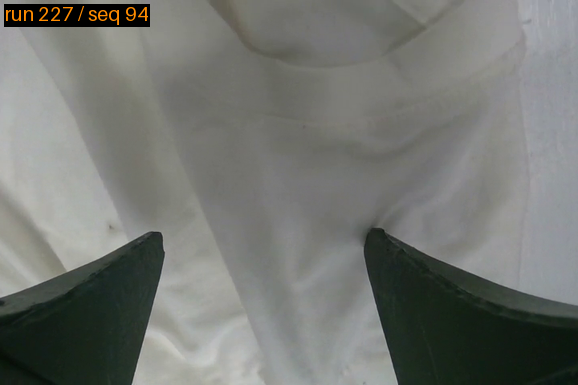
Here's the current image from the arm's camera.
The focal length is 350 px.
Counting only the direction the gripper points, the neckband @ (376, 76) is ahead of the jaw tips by 1.3 inches.
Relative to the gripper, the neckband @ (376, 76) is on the right.
